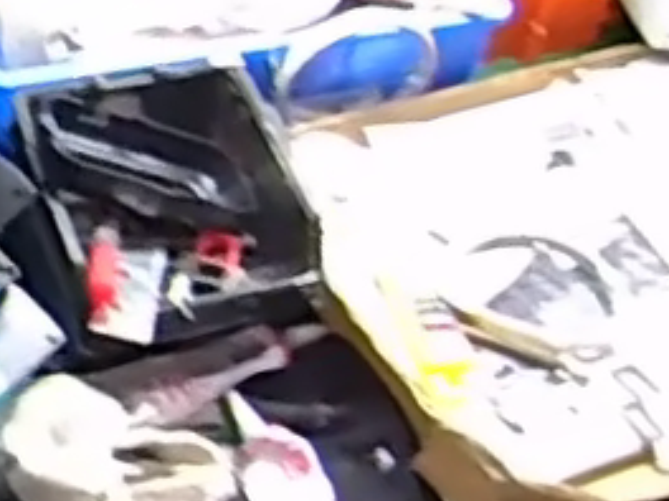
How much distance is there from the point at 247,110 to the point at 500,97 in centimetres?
17.1

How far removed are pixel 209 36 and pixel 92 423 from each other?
226 millimetres

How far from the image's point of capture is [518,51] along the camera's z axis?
2.904ft

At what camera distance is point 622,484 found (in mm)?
647

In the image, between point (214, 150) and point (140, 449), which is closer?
point (140, 449)

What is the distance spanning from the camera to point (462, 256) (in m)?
0.735

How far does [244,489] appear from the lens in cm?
62.8

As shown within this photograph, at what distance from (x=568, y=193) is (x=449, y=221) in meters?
0.069

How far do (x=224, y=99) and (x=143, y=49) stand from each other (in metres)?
0.048

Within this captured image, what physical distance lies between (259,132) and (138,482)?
0.618 feet

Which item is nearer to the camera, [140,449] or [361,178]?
[140,449]

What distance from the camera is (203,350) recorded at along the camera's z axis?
69.1cm

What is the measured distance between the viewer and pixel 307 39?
0.740m

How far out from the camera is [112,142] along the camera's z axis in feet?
2.229

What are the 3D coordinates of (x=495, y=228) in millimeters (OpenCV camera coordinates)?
(79, -11, 751)

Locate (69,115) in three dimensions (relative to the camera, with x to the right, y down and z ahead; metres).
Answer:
(-0.121, -0.063, 0.659)

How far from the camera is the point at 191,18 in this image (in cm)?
73.2

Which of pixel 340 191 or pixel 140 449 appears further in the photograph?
pixel 340 191

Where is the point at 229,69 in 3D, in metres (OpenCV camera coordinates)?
(-0.052, -0.088, 0.714)

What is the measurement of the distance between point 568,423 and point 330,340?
0.376 ft

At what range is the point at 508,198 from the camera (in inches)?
30.22
